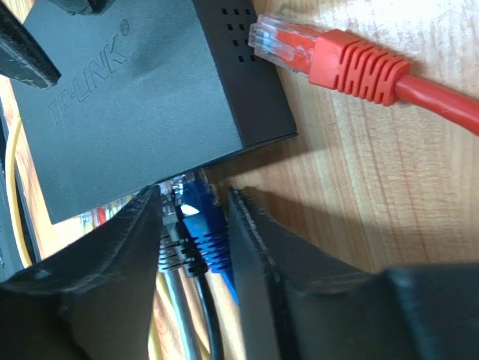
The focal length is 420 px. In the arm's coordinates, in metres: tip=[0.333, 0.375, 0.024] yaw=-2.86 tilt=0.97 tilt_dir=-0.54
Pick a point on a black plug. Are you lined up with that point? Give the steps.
Black plug: at (180, 252)
Going straight down, the gripper lands at: (198, 196)
Error right in the image ≈ -0.007 m
Error up in the image ≈ -0.023 m
Image right, in the arm's axes = (cos(yaw), sin(yaw)) = (cos(-2.86), sin(-2.86)) = (-0.961, -0.278)
Image up, in the arm's axes = (-sin(yaw), cos(yaw)) = (0.278, -0.961)
Move = error right × image right + error up × image up = -0.007 × (-0.961, -0.278) + (-0.023) × (0.278, -0.961) = (0.000, 0.024) m
New position = tip + move = (0.333, 0.375) + (0.000, 0.024) = (0.333, 0.399) m
Length of the move = √(0.000² + 0.024²) = 0.024 m
Lined up (within 0.02 m)? 0.024 ≥ 0.02, so no
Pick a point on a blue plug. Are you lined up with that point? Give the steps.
Blue plug: at (200, 233)
Going straight down, the gripper lands at: (198, 196)
Error right in the image ≈ 0.005 m
Error up in the image ≈ -0.012 m
Image right, in the arm's axes = (cos(yaw), sin(yaw)) = (cos(-2.86), sin(-2.86)) = (-0.961, -0.278)
Image up, in the arm's axes = (-sin(yaw), cos(yaw)) = (0.278, -0.961)
Move = error right × image right + error up × image up = 0.005 × (-0.961, -0.278) + (-0.012) × (0.278, -0.961) = (-0.008, 0.010) m
New position = tip + move = (0.333, 0.375) + (-0.008, 0.010) = (0.325, 0.385) m
Length of the move = √((-0.008)² + 0.010²) = 0.013 m
Lined up (within 0.02 m)? 0.013 < 0.02, so yes
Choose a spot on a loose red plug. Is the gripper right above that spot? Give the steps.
Loose red plug: at (337, 63)
Going straight down, the gripper lands at: (198, 196)
Error right in the image ≈ 0.051 m
Error up in the image ≈ 0.047 m
Image right, in the arm's axes = (cos(yaw), sin(yaw)) = (cos(-2.86), sin(-2.86)) = (-0.961, -0.278)
Image up, in the arm's axes = (-sin(yaw), cos(yaw)) = (0.278, -0.961)
Move = error right × image right + error up × image up = 0.051 × (-0.961, -0.278) + 0.047 × (0.278, -0.961) = (-0.036, -0.059) m
New position = tip + move = (0.333, 0.375) + (-0.036, -0.059) = (0.297, 0.316) m
Length of the move = √((-0.036)² + (-0.059)²) = 0.069 m
Lined up (within 0.02 m)? 0.069 ≥ 0.02, so no
